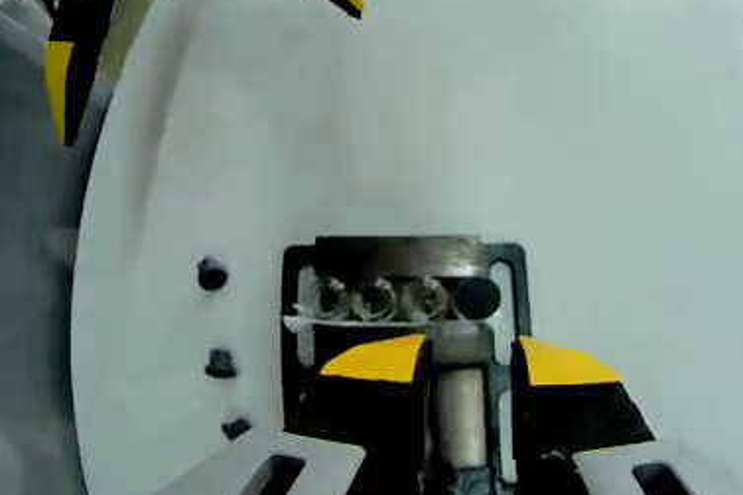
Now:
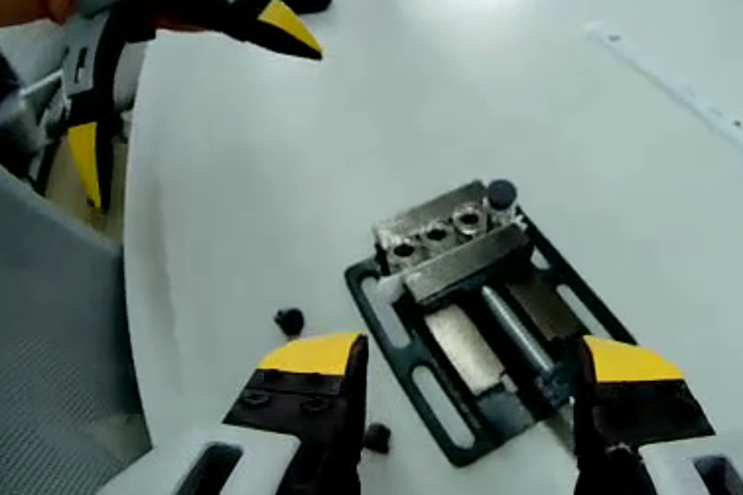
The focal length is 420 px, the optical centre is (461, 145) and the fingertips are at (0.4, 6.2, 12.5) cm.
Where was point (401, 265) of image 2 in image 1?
[311, 312]
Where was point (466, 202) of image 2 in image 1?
[443, 263]
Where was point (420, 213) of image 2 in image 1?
[379, 254]
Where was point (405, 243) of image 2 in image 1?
[334, 288]
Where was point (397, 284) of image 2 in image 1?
[306, 329]
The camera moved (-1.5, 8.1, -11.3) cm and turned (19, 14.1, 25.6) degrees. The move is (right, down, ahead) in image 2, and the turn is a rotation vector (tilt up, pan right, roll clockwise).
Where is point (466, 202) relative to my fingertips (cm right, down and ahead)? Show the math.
In image 1: (443, 263)
Lens distortion: small
With the camera's turn undone = (443, 263) rotated by (-19, -14.1, -25.6) degrees = (427, 458)
Parallax in y = 458 - 202 = 256 px
Pixels from centre = 458 - 145 = 313 px
Depth = (focal length * move down - pixels from centre * move ahead) / parallax = (420 * 8.1 - 313 * (-11.3)) / 256 = (3402 - (-3536.9)) / 256 = 6938.9 / 256 = 27.1 cm
Right of the camera = (x - centre x) * depth / focal length = (466 - 461) * 27.1 / 420 = 0.3 cm
Down from the camera = (y - centre y) * depth / focal length = (202 - 145) * 27.1 / 420 = 3.7 cm
From the fingertips = (right, down, depth) - fingertips = (0.3, 3.7, 27.1) - (0.4, 6.2, 12.5) = (-0.1, -2.5, 14.6) cm
Would closing now pinch that exact spot? no
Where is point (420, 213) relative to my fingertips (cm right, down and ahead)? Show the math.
In image 1: (379, 254)
Lens distortion: small
With the camera's turn undone = (379, 254) rotated by (-19, -14.1, -25.6) degrees = (349, 495)
Parallax in y = 495 - 213 = 282 px
Pixels from centre = 495 - 145 = 350 px
Depth = (focal length * move down - pixels from centre * move ahead) / parallax = (420 * 8.1 - 350 * (-11.3)) / 282 = (3402 - (-3955)) / 282 = 7357 / 282 = 26.1 cm
Right of the camera = (x - centre x) * depth / focal length = (420 - 461) * 26.1 / 420 = -2.5 cm
Down from the camera = (y - centre y) * depth / focal length = (213 - 145) * 26.1 / 420 = 4.2 cm
From the fingertips = (right, down, depth) - fingertips = (-2.5, 4.2, 26.1) - (0.4, 6.2, 12.5) = (-2.9, -2.0, 13.6) cm
Would closing now pinch that exact spot? no
